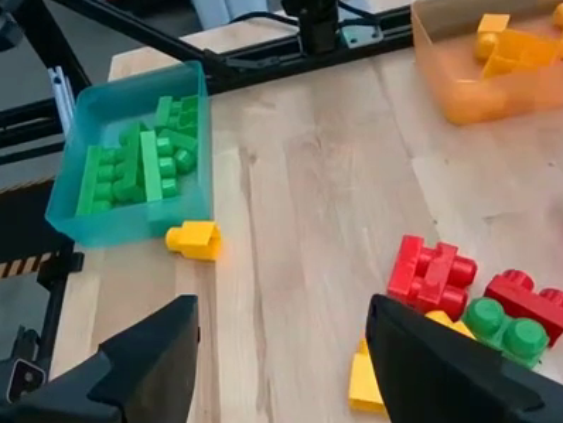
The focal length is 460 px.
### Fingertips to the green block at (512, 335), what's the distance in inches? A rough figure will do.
13 inches

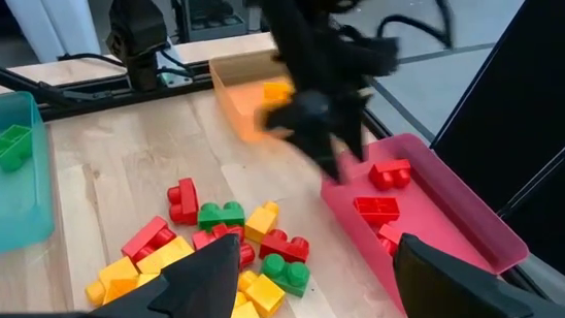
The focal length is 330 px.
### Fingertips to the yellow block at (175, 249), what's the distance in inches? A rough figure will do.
14 inches

